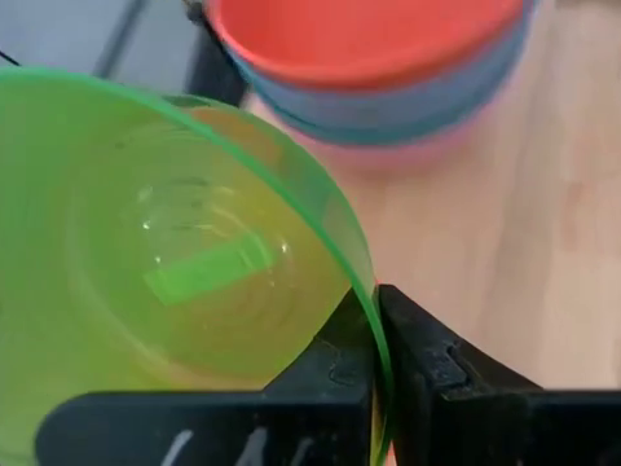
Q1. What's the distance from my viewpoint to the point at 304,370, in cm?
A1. 6.4 cm

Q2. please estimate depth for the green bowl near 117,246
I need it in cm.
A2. 13.5 cm

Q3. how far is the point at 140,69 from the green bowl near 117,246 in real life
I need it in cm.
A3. 169.1 cm

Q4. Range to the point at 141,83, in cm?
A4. 157.9 cm

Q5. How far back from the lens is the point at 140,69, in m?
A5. 1.605 m

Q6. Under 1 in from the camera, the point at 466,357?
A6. No

